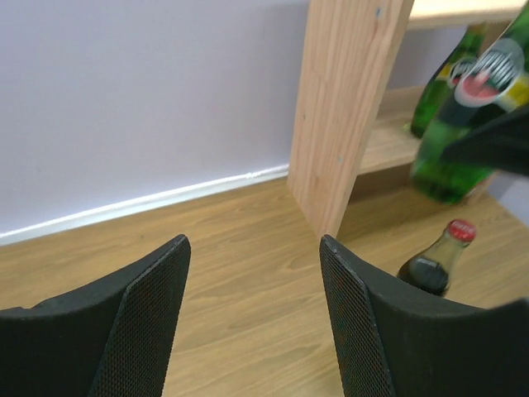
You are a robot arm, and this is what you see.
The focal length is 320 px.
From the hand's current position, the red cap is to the right.
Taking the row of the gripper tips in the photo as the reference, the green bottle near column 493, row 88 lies above it.
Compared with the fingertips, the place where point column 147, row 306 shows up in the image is lower.
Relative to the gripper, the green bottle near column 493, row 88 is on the right.
